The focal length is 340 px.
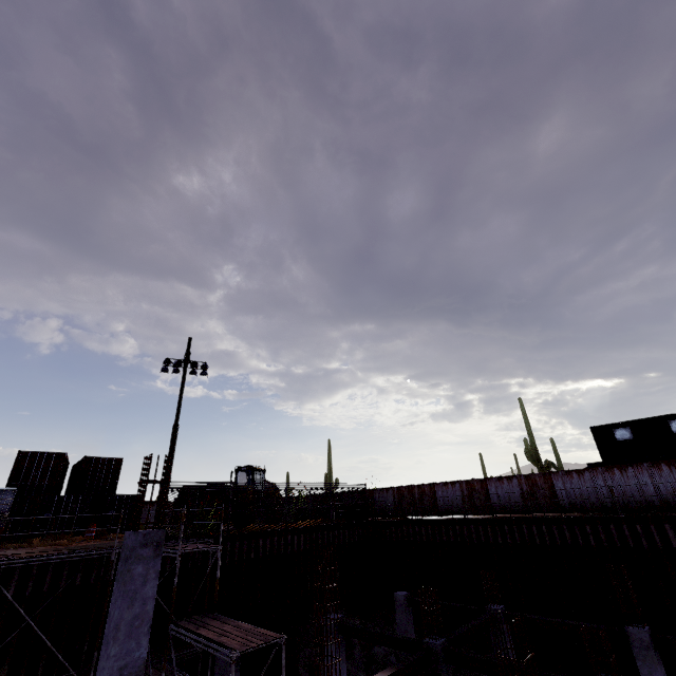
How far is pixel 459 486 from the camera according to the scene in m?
24.1

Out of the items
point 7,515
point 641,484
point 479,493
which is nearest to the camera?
point 641,484

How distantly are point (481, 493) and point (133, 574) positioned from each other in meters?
22.2

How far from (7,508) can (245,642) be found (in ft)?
58.9

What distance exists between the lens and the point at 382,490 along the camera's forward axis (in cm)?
2852

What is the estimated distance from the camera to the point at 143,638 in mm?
6184

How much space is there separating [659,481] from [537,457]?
14.5 meters

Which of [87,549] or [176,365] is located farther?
[176,365]

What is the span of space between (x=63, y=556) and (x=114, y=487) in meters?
13.8

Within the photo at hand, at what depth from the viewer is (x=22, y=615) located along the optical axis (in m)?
12.3

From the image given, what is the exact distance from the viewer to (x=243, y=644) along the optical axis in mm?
8727

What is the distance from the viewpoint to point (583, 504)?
747 inches

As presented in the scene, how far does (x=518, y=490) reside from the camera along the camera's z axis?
21.4 m

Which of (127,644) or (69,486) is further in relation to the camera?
(69,486)

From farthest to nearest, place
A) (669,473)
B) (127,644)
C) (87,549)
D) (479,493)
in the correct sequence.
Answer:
(479,493)
(669,473)
(87,549)
(127,644)

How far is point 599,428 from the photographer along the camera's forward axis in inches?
920

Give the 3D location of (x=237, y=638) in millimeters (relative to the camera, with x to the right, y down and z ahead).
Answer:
(-2737, 8154, 9172)

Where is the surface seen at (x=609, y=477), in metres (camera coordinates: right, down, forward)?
(14.87, 7.65, 18.48)

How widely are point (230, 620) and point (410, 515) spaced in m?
18.4

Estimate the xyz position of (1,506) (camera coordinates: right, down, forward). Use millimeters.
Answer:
(-17947, 8987, 18031)

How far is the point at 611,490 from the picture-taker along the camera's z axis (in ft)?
54.6

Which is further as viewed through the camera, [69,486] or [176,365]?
[69,486]

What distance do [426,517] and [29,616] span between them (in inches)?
932
